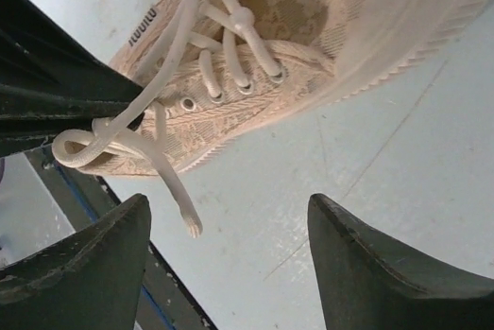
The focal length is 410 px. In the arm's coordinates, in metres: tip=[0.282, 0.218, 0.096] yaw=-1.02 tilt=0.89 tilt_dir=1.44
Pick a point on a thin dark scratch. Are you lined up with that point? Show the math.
Thin dark scratch: at (438, 73)
Spot straight below the gripper: (348, 140)
Offset right in the image ~ 0.038 m
Offset up in the image ~ 0.039 m
Image right, in the arm's axes = (cos(yaw), sin(yaw)) = (cos(-1.02), sin(-1.02)) = (0.523, -0.852)
Image up, in the arm's axes = (-sin(yaw), cos(yaw)) = (0.852, 0.523)
Move = offset right * image right + offset up * image up = 0.038 * (0.523, -0.852) + 0.039 * (0.852, 0.523) = (0.053, -0.012) m
Goal = tip + move = (0.282, 0.218) + (0.053, -0.012) = (0.335, 0.206) m
Length of the move = sqrt(0.053**2 + (-0.012)**2) = 0.054 m
Lined up (within 0.02 m)? 0.054 >= 0.02, so no
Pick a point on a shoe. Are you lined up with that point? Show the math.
Shoe: at (304, 8)
Spot straight below the gripper: (348, 140)
Offset right in the image ~ -0.006 m
Offset up in the image ~ 0.065 m
Image right, in the arm's axes = (cos(yaw), sin(yaw)) = (cos(-1.02), sin(-1.02)) = (0.523, -0.852)
Image up, in the arm's axes = (-sin(yaw), cos(yaw)) = (0.852, 0.523)
Move = offset right * image right + offset up * image up = -0.006 * (0.523, -0.852) + 0.065 * (0.852, 0.523) = (0.052, 0.039) m
Goal = tip + move = (0.282, 0.218) + (0.052, 0.039) = (0.334, 0.257) m
Length of the move = sqrt(0.052**2 + 0.039**2) = 0.065 m
Lined up (within 0.02 m)? 0.065 >= 0.02, so no
